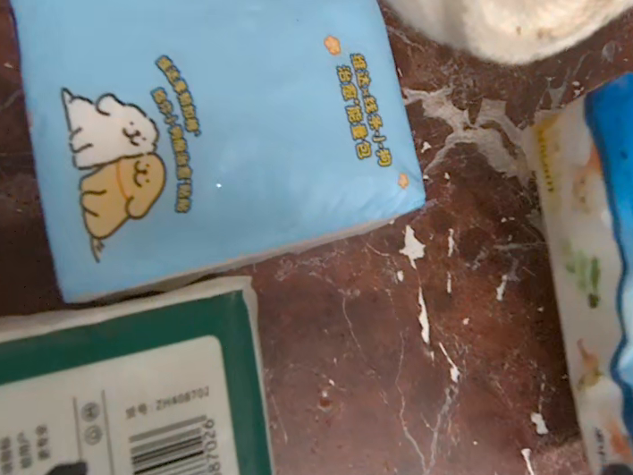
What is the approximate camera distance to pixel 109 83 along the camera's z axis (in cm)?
15.1

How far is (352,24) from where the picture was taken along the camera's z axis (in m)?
0.17

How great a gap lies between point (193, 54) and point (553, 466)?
7.78 inches

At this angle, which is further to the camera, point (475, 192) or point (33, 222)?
point (475, 192)

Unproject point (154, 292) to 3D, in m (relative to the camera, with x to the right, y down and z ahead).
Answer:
(-0.043, 0.013, 0.166)

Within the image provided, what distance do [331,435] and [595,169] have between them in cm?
12.1

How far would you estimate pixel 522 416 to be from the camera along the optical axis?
239mm

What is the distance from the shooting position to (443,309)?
23.4 cm

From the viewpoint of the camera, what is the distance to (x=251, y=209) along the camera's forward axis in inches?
6.16

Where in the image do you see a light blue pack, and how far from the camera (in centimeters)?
[200,26], 15.5 centimeters

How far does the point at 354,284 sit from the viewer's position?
0.23 m

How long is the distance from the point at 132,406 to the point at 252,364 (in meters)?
0.03

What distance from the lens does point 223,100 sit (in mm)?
155

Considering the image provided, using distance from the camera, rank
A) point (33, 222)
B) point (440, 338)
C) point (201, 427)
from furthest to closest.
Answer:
point (440, 338)
point (33, 222)
point (201, 427)

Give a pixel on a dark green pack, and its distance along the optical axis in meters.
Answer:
(166, 403), 0.149 meters

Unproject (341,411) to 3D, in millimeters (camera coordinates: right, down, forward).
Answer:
(10, 56, 220)

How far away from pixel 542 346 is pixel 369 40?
14.0 centimetres

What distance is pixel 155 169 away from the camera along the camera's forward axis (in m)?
0.15

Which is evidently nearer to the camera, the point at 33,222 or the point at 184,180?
the point at 184,180
